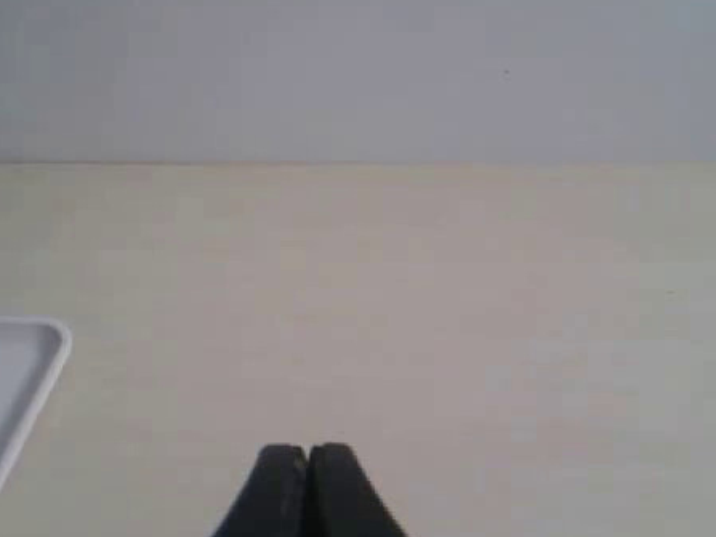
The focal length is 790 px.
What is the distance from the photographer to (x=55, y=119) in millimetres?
650

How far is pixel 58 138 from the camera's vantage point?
66.1cm

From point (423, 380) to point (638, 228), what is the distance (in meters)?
0.24

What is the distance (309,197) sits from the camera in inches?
24.58

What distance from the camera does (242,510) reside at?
93 millimetres

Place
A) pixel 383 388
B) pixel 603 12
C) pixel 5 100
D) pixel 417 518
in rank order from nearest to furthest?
pixel 417 518 → pixel 383 388 → pixel 603 12 → pixel 5 100

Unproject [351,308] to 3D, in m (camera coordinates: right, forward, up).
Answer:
(-0.004, 0.495, -0.025)

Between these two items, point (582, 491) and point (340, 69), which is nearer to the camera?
point (582, 491)

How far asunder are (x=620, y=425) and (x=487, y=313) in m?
0.11

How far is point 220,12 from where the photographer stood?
59.9 centimetres

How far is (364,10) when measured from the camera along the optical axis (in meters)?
0.60

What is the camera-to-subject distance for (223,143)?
0.66 metres

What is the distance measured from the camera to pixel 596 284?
1.708 ft

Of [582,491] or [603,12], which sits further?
[603,12]

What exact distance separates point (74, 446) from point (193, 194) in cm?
28.3

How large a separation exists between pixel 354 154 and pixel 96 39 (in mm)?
225

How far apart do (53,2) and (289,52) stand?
0.18 metres

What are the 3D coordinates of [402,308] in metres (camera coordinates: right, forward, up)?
(0.028, 0.496, -0.025)

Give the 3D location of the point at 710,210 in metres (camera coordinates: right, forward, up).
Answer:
(0.260, 0.610, 0.042)

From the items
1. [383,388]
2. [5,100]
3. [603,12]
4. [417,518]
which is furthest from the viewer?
[5,100]

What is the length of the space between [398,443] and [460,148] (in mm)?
332

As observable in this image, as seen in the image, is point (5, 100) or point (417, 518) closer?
point (417, 518)

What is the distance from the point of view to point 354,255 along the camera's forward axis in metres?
0.55
